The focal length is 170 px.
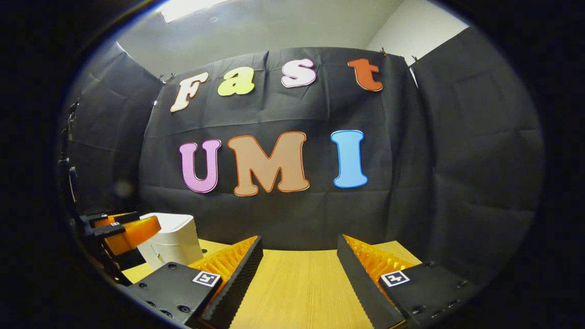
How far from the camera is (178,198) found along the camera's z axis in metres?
0.815

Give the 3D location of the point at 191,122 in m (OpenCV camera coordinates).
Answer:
(-0.586, -0.289, 0.830)

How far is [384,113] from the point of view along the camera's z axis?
735 millimetres

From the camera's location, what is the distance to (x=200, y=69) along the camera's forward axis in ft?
2.866

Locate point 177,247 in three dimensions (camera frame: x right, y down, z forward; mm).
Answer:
(-309, 237, 307)

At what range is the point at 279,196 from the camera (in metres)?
0.767

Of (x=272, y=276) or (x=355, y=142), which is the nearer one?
(x=272, y=276)

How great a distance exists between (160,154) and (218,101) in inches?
21.55

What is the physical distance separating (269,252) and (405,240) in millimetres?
763

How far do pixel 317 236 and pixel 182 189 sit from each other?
0.804 metres

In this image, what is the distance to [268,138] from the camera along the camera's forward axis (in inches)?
30.54

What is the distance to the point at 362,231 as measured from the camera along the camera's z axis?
0.728m

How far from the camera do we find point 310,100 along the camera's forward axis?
2.511 feet

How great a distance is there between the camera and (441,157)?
616mm

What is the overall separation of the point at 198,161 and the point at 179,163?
0.161 metres

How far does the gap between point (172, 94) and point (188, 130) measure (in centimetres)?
44.8

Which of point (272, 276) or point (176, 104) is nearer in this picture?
point (272, 276)

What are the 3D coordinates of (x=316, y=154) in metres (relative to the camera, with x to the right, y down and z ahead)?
(0.110, -0.053, 0.760)

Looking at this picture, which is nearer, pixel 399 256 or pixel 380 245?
pixel 399 256

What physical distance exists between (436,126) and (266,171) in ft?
3.048

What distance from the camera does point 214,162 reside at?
797 millimetres
